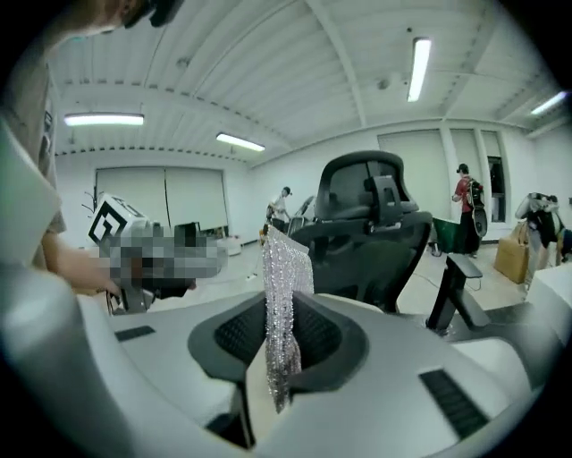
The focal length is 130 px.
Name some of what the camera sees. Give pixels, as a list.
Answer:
- silvery mesh scrubber (287, 267)

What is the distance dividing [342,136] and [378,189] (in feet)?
11.434

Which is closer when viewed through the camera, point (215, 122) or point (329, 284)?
point (329, 284)

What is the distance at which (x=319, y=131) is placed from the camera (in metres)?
2.929

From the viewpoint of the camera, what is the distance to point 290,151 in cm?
360.6

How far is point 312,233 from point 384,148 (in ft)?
11.409

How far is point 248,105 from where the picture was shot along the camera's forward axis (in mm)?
1792

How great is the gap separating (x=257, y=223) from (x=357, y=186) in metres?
4.791

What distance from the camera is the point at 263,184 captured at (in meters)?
4.433

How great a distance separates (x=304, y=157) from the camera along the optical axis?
11.357 ft

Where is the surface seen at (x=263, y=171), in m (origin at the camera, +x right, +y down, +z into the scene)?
(-0.708, -1.836, 4.320)

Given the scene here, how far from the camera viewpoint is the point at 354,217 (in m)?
0.336

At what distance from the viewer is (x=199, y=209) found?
350.8cm

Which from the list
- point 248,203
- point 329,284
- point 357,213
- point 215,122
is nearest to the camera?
point 357,213

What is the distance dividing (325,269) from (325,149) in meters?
3.513

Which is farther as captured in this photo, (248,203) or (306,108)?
(248,203)

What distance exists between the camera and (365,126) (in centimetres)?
230.3

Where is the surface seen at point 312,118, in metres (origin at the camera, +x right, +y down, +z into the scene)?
(0.589, -2.256, 2.366)
